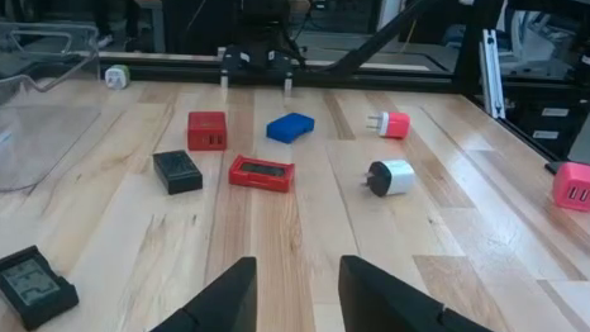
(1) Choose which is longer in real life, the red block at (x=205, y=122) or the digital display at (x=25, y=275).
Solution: the red block
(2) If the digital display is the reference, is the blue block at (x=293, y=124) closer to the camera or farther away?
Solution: farther
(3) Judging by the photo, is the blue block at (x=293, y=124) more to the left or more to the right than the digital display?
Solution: right
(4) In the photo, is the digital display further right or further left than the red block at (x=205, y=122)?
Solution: left
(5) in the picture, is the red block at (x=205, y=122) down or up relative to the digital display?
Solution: up
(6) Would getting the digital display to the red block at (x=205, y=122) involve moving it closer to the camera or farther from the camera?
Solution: farther
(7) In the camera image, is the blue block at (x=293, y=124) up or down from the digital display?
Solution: up
